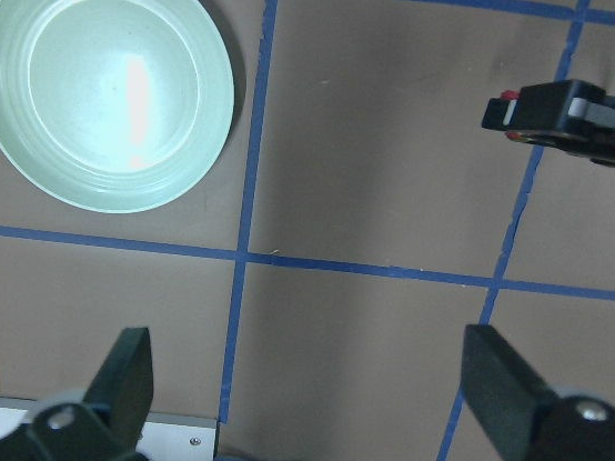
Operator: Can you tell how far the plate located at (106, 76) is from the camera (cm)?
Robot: 41.1cm
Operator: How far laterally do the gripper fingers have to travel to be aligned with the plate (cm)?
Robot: 14.7cm to the left
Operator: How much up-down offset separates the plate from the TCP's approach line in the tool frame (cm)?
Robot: 9.1cm up
